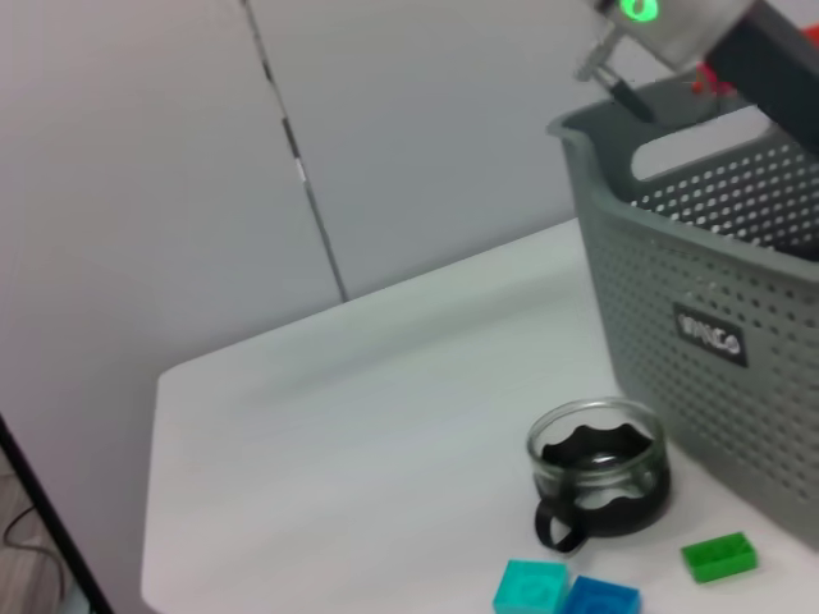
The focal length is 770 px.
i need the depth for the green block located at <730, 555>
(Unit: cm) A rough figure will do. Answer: 38 centimeters
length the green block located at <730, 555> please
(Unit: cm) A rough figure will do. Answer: 3 centimeters
